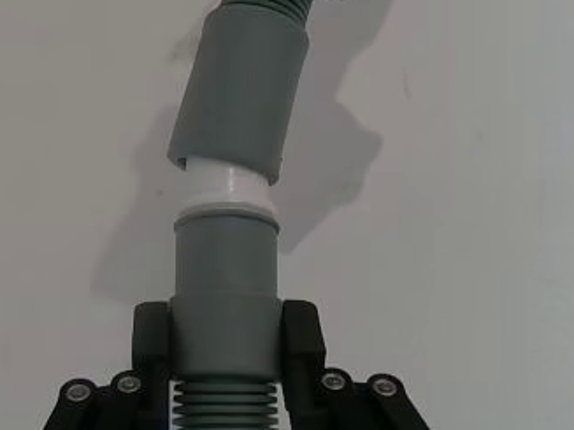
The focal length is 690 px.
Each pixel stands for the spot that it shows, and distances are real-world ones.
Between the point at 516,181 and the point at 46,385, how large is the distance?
22.6 centimetres

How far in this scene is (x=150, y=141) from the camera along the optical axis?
1.161 feet

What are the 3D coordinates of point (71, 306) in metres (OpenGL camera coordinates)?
(-0.098, -0.042, -0.305)

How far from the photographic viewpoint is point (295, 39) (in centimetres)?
18.5

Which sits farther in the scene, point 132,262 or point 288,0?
point 132,262

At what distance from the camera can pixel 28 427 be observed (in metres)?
0.28

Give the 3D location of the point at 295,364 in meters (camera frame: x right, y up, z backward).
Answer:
(0.002, -0.035, -0.161)

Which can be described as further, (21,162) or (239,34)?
(21,162)

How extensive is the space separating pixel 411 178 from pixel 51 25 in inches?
9.48

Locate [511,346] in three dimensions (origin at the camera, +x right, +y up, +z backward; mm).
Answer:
(89, -53, -287)

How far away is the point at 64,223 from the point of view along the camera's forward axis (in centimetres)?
33.2

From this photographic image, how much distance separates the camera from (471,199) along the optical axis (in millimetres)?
320

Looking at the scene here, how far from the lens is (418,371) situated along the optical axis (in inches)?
11.10

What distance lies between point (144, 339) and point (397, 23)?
0.885ft

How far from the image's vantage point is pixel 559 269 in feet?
0.99

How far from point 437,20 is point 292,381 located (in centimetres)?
26.9

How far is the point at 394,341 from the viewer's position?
287 mm

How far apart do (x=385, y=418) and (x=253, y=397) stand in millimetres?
30

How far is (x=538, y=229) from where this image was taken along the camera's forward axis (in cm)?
31.2

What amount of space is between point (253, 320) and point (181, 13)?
0.931 ft
